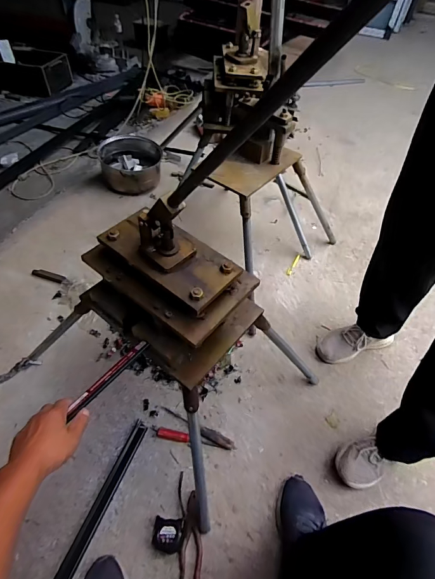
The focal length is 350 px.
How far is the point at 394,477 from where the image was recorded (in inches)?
36.38

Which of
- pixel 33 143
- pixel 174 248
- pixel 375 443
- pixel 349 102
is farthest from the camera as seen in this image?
pixel 349 102

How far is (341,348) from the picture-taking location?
113.6cm

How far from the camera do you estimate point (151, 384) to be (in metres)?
1.066

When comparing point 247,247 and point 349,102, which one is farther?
point 349,102

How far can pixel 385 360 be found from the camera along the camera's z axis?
1.149m

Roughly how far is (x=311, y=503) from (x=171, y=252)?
2.265 ft

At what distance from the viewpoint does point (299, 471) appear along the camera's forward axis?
0.922m

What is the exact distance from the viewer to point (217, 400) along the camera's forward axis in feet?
3.409

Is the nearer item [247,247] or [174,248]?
[174,248]

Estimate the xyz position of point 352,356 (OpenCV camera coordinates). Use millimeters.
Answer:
(439, 219, 1143)

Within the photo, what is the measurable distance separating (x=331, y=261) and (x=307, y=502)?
2.942 ft

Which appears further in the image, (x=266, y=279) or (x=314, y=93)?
(x=314, y=93)

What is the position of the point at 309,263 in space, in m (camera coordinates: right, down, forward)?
(0.368, -0.106, 1.414)

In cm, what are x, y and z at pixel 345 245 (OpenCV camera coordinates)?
(54.4, -18.7, 149.3)

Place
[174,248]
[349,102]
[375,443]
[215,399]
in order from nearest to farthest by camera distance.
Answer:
[174,248] < [375,443] < [215,399] < [349,102]

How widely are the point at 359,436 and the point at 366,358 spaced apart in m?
0.258

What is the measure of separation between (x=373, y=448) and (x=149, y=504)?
1.890ft

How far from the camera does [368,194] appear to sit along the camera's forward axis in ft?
5.541

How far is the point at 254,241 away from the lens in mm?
1459

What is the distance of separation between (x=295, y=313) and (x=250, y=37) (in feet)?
3.059

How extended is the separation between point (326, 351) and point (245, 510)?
1.685 ft

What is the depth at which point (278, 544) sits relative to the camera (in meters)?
0.822
